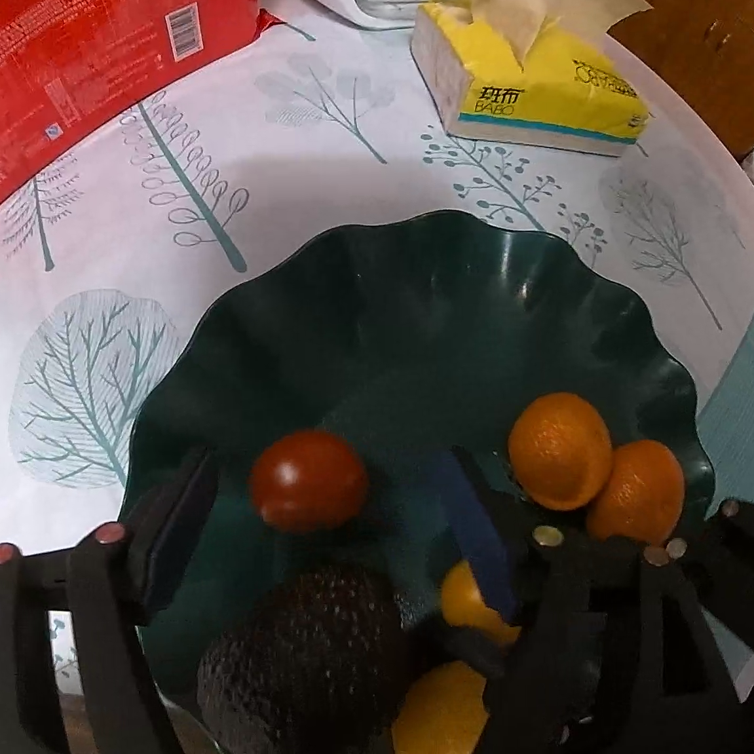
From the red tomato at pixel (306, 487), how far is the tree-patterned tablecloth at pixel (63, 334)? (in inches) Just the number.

5.3

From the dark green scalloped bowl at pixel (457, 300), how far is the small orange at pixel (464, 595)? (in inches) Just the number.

4.2

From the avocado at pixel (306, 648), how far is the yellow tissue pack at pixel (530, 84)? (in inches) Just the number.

9.7

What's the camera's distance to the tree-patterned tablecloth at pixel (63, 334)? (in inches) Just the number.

6.3

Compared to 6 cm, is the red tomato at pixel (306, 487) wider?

no

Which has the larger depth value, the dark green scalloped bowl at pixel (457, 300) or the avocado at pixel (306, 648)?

dark green scalloped bowl

